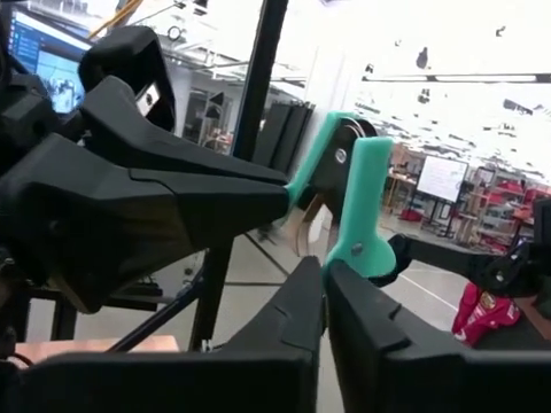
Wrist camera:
From the camera's point of view, is pixel (161,235) or pixel (302,282) farther away? Answer in a sentence.

Pixel (161,235) is farther.

From the camera's point of view, is pixel (354,29) or pixel (109,52) farther away? Answer in a sentence.

Pixel (354,29) is farther.

From the camera's point of view, is pixel (363,340) or pixel (261,285) farther away? Answer in a sentence.

Pixel (261,285) is farther.

Compute the depth of pixel (373,325) in camera coordinates. A rough figure will do. Tell me briefly.

7 cm from the camera.

Determine the distance from pixel (261,285) to pixel (109,52). A rough figure will do. Tell me briefly.

Straight line: 313 cm.

dist pixel (363,340) to pixel (161,235)? A rough figure will do. Tell me briefly.

Looks like 7 cm.

